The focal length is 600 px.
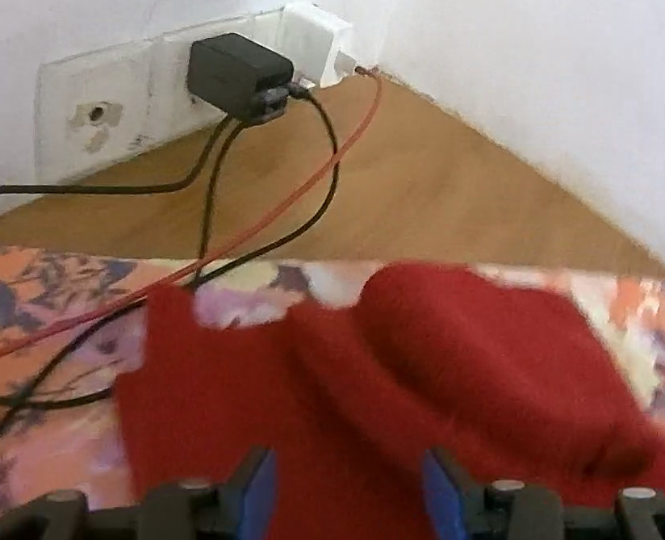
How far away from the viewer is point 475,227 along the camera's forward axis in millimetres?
497

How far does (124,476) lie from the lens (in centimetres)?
25.5

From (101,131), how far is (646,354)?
17.44 inches

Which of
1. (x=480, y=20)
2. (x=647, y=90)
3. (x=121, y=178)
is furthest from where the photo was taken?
(x=480, y=20)

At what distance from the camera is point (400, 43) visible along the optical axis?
63.8cm

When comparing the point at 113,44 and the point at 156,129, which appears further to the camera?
the point at 156,129

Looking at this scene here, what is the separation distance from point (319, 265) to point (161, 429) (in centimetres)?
16.4

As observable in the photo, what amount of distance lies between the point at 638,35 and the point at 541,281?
26.9 centimetres

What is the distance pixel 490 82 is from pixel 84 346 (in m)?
0.488

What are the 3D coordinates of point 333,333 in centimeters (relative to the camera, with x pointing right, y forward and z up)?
(0.1, 27.3, -2.9)

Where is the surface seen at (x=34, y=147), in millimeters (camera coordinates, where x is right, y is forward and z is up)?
(-189, 345, 81)

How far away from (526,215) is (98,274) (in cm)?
38.3

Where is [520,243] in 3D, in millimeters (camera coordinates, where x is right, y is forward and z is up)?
(162, 503, 25)

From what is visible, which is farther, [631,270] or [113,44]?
[631,270]

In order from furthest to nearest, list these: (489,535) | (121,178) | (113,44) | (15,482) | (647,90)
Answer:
(647,90)
(121,178)
(113,44)
(15,482)
(489,535)

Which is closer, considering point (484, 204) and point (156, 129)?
point (156, 129)

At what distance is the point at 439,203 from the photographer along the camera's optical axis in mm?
504

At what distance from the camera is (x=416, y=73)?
64.6 cm

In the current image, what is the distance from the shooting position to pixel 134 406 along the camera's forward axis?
0.259 meters

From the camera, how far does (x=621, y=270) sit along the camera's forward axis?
1.722ft

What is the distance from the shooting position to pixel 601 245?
21.52 inches

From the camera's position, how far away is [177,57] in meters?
0.399

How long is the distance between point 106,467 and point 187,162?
249mm
